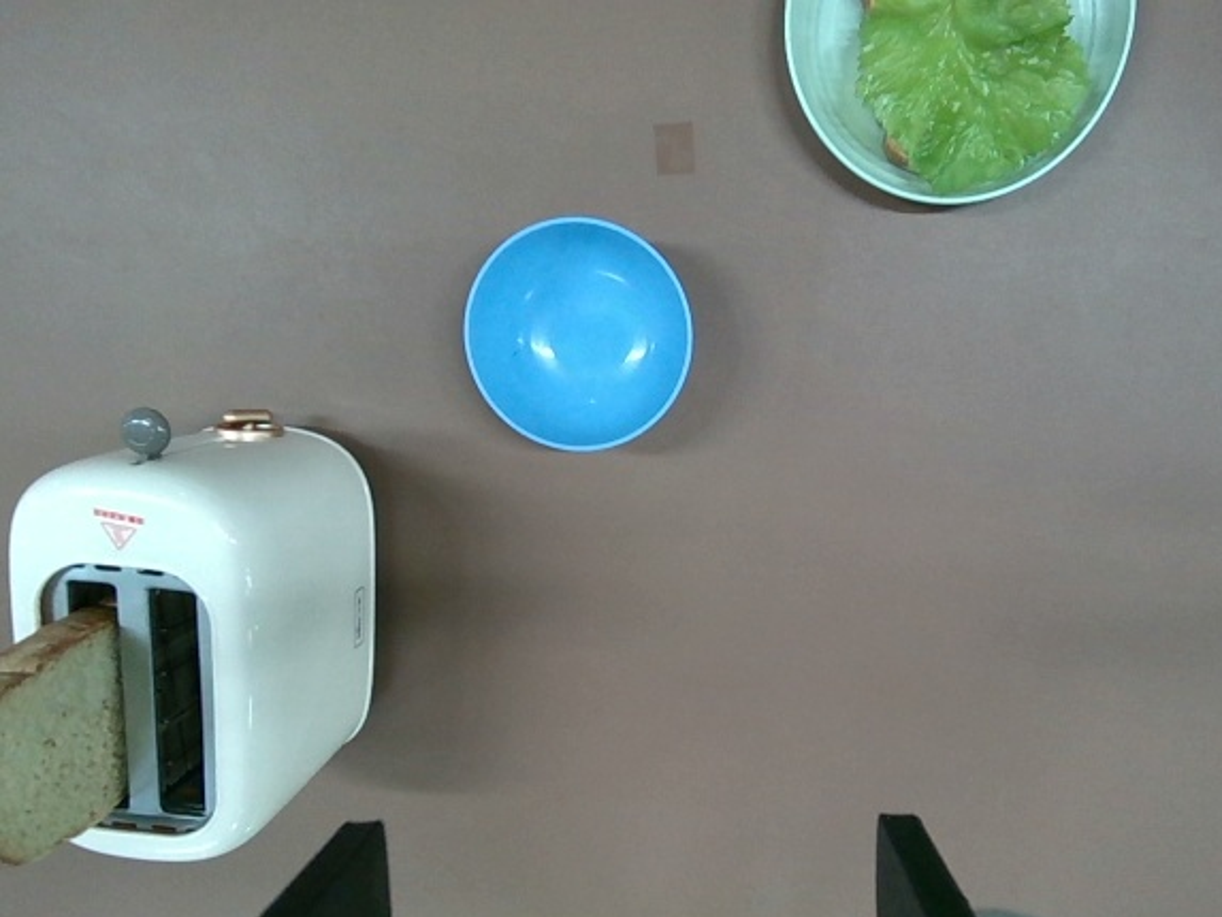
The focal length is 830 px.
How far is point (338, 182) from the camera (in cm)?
52.1
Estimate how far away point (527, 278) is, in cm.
49.7
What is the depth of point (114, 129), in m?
0.517
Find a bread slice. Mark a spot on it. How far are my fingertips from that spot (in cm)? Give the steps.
Where the fingertips would meet: pixel (637, 833), depth ≈ 16.4 cm
Bread slice: pixel (54, 736), depth ≈ 39.8 cm
Forward = object depth - fingertip depth = 39.8 - 16.4 = 23.4 cm
Right of the fingertips ≈ -29.8 cm
Down from the fingertips ≈ 4.3 cm
Total distance = √(forward² + right² + down²) = √(23.4² + (-29.8)² + 4.3²) = 38.1 cm
